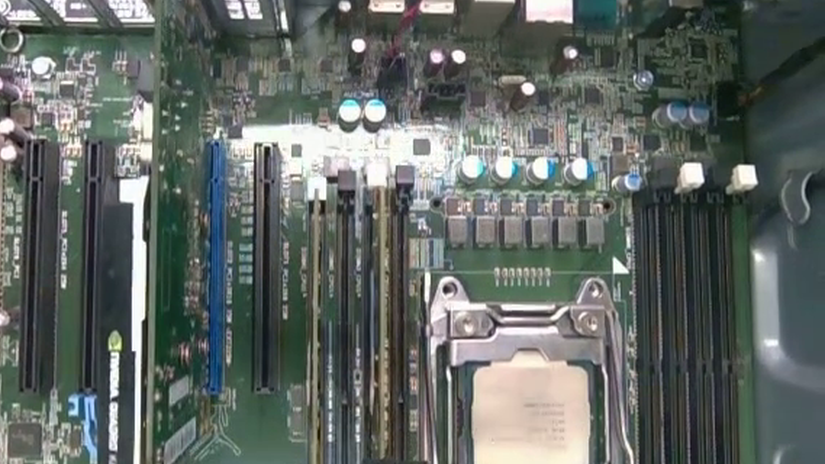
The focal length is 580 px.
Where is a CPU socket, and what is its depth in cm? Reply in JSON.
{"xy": [529, 450], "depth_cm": 20.6}
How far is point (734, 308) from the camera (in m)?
0.21
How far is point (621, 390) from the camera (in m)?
0.21
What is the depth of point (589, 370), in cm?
21.3
